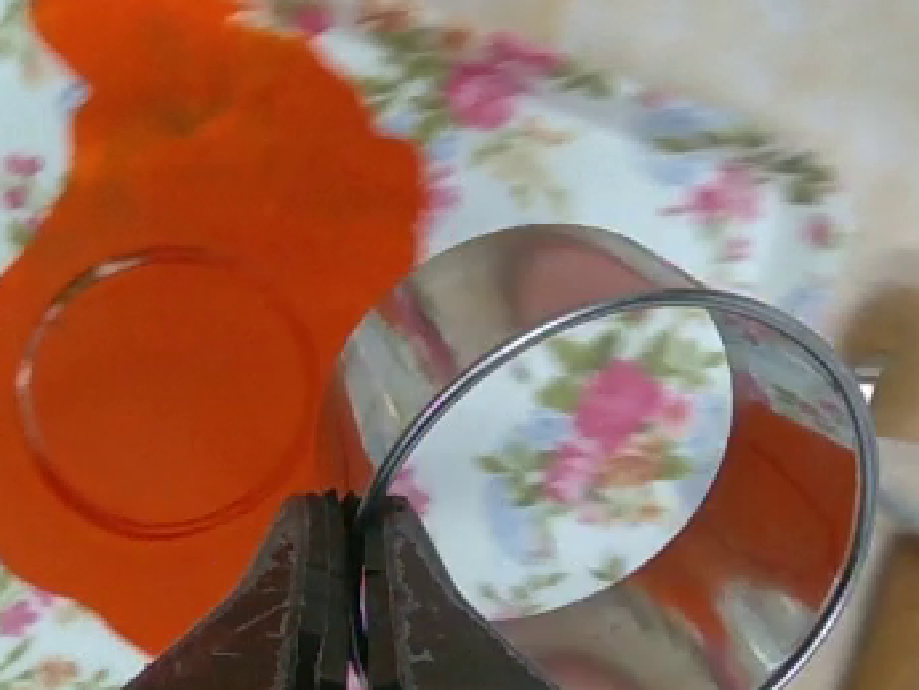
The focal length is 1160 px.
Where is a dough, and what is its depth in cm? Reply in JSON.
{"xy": [323, 193], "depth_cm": 26.2}
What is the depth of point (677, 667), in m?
0.16
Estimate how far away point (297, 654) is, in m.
0.09
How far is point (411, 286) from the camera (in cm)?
16.1
